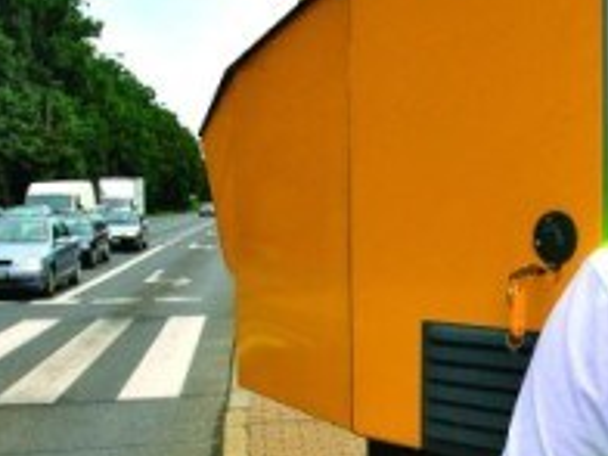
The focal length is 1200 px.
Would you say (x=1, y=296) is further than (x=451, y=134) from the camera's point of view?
Yes

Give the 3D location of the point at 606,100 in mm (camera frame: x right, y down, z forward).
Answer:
(401, -170, 1562)

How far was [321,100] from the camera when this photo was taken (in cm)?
205

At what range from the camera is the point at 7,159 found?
65.0 meters

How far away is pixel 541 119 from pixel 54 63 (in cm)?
8452

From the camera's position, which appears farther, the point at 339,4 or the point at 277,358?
the point at 277,358

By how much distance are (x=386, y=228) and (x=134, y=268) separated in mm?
30936

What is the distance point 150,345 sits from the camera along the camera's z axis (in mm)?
15678

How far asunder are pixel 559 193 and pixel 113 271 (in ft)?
98.7

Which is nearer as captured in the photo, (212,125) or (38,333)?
(212,125)

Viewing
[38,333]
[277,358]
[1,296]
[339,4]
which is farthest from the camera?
[1,296]

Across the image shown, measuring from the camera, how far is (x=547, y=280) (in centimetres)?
164

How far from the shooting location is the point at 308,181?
2.12 m

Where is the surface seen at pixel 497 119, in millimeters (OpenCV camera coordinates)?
(279, -157, 1709)

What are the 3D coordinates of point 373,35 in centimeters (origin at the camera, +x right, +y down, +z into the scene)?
(11, -30, 190)

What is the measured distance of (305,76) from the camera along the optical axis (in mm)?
2106

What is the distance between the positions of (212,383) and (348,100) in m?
10.8

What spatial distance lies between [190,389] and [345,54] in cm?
1038

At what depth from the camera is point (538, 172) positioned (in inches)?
65.3

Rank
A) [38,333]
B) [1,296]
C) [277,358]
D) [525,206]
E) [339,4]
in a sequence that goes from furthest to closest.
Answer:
[1,296]
[38,333]
[277,358]
[339,4]
[525,206]

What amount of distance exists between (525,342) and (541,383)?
0.45m

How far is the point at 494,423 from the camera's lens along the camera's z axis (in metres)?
1.82

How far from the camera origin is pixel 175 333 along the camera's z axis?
17041mm
